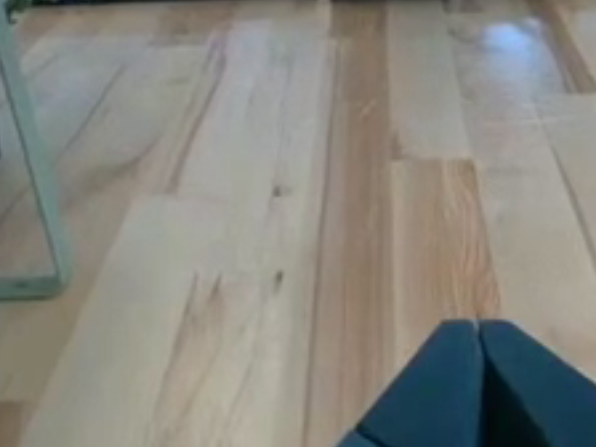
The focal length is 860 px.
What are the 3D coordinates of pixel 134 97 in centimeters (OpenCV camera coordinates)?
(-10.7, -8.5, 59.4)

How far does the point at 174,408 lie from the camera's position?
33.4 cm

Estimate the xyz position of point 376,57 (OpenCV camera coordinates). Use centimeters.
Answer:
(5.9, -12.1, 62.4)

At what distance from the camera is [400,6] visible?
2.345ft

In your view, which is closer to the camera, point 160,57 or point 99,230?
point 99,230

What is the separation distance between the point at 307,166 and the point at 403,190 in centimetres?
6.2

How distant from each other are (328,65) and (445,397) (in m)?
0.550

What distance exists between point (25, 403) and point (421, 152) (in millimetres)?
254

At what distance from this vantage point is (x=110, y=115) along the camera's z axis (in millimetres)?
571

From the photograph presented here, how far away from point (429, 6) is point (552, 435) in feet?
2.211

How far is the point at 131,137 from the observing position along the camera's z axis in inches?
21.30

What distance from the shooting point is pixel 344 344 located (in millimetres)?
356

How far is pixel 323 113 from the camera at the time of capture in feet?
1.804

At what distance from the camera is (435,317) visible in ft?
1.197

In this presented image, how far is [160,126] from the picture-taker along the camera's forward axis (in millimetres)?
553

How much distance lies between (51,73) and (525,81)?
0.338 m

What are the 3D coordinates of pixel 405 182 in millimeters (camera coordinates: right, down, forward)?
(60, -22, 467)

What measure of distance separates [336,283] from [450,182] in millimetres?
107

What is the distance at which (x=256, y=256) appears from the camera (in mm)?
418
